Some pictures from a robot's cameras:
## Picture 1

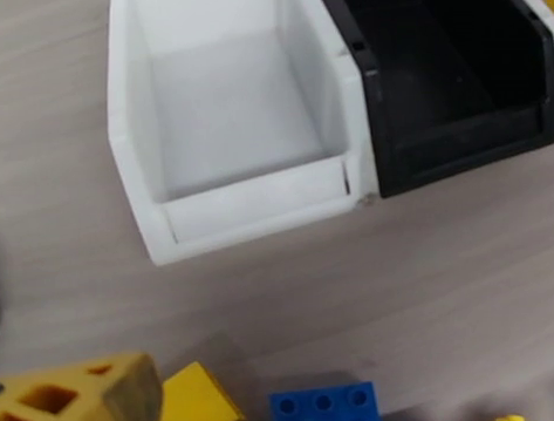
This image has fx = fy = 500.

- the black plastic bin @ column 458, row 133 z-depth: 24 centimetres.
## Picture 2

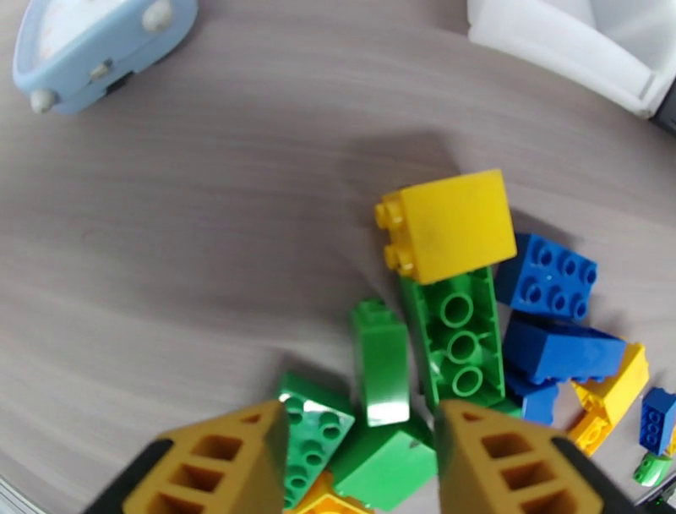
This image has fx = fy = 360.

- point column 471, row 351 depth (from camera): 13 centimetres.
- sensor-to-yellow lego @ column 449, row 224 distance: 11 centimetres.
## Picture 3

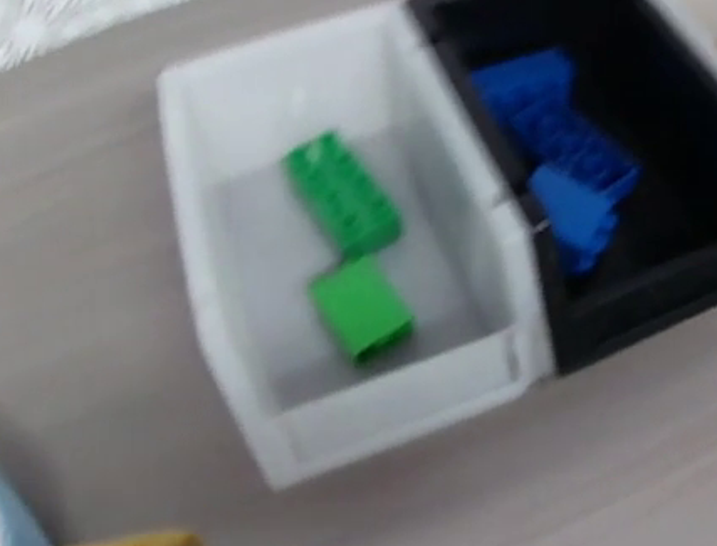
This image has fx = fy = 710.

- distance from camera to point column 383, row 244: 33 centimetres.
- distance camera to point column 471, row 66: 35 centimetres.
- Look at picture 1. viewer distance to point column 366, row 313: 25 centimetres.
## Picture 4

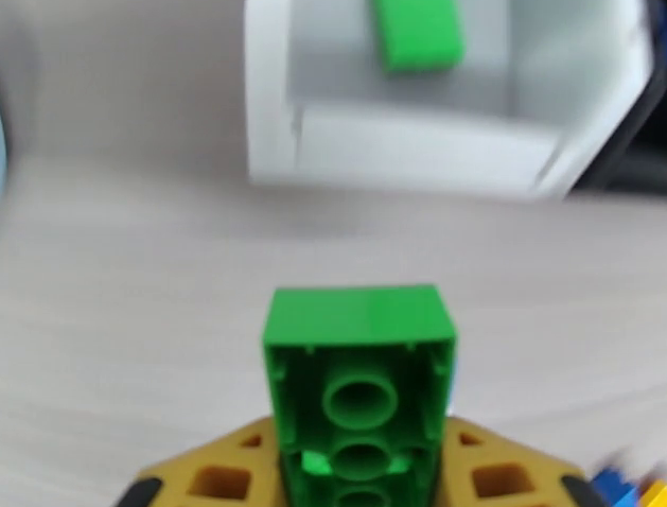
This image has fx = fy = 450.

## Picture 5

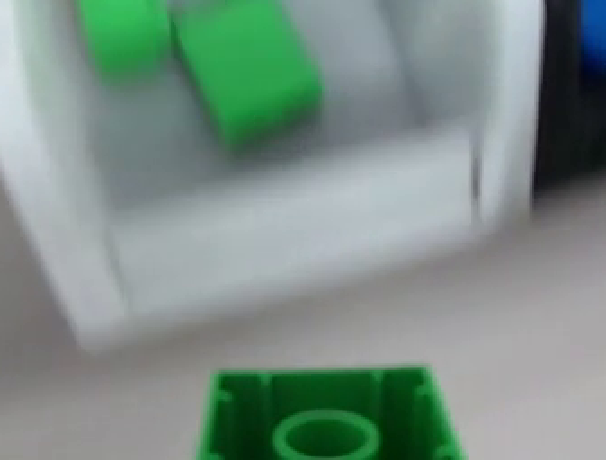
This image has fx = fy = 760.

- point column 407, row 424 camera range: 10 centimetres.
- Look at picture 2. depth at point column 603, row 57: 11 centimetres.
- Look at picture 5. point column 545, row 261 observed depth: 22 centimetres.
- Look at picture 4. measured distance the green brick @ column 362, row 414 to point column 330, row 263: 11 centimetres.
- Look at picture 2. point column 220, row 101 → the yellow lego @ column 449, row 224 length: 10 centimetres.
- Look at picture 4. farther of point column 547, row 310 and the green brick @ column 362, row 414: Point column 547, row 310.
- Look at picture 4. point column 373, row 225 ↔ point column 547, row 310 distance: 10 centimetres.
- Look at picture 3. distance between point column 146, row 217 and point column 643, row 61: 27 centimetres.
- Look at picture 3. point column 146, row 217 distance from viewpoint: 37 centimetres.
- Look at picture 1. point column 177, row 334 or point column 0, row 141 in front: Point column 177, row 334.
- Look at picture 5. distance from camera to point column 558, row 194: 19 centimetres.
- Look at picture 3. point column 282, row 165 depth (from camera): 37 centimetres.
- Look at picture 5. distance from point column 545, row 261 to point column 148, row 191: 12 centimetres.
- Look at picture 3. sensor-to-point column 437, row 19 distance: 32 centimetres.
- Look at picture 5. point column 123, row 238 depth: 17 centimetres.
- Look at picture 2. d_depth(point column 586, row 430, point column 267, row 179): 2 centimetres.
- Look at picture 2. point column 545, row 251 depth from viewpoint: 13 centimetres.
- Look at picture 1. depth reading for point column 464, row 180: 28 centimetres.
